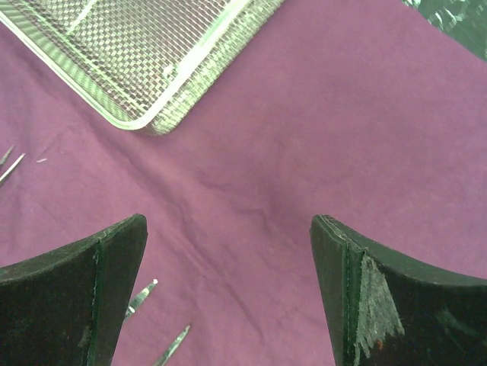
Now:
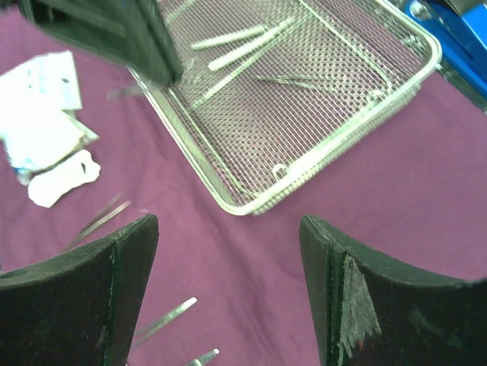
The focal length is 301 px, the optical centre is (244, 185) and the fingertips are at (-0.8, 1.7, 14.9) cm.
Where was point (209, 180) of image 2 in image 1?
[101, 104]
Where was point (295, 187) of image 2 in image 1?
[196, 93]
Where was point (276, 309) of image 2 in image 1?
[205, 225]
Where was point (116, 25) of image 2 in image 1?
out of view
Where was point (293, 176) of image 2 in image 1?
[185, 75]
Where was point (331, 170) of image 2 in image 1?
[233, 70]
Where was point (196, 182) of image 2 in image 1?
[94, 115]
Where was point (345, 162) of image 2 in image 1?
[246, 58]
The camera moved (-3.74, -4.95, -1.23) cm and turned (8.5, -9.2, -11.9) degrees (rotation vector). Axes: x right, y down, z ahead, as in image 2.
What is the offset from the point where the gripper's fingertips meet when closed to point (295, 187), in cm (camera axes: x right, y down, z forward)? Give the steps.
In image 1: (196, 93)
Lens distortion: small
With the camera's turn undone = (196, 93) rotated by (-8.5, 9.2, 11.9) degrees = (260, 138)
Disparity in y = 138 - 187 = -49 px
Pixels from centre = 138 - 185 = -47 px
Depth = (focal length × move down - pixels from centre × move ahead) / disparity = (301 × (-4.95) - (-47) × (-1.23)) / (-49) = (-1489.95 - 57.81) / (-49) = -1547.76 / (-49) = 31.6 cm
Right of the camera = (x - centre x) × depth / focal length = (295 - 244) × 31.6 / 301 = 5.4 cm
Down from the camera = (y - centre y) × depth / focal length = (187 - 185) × 31.6 / 301 = 0.2 cm
From the fingertips = (right, down, depth) - fingertips = (5.4, 0.2, 31.6) - (-0.8, 1.7, 14.9) = (6.2, -1.5, 16.7) cm
Between the fingers? no
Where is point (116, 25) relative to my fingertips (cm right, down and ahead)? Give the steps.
In image 1: out of view, so can't triangulate
Depth ≈ 15.9 cm
Right of the camera ≈ -6.8 cm
Down from the camera ≈ -8.6 cm
From the fingertips = (right, down, depth) - fingertips = (-6.8, -8.6, 15.9) - (-0.8, 1.7, 14.9) = (-6.0, -10.3, 1.0) cm
Between the fingers? no
